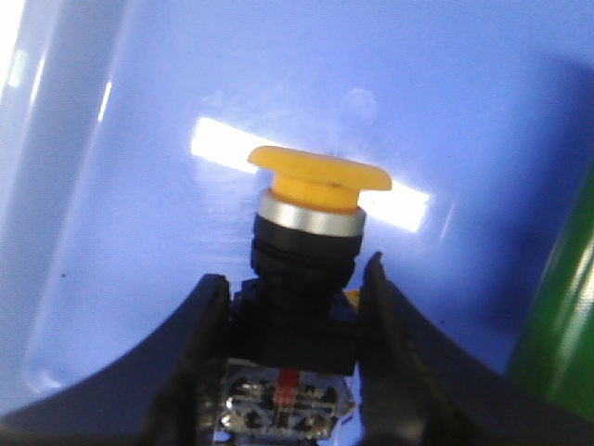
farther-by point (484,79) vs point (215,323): 95 mm
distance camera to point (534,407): 67 mm
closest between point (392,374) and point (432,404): point (432,404)
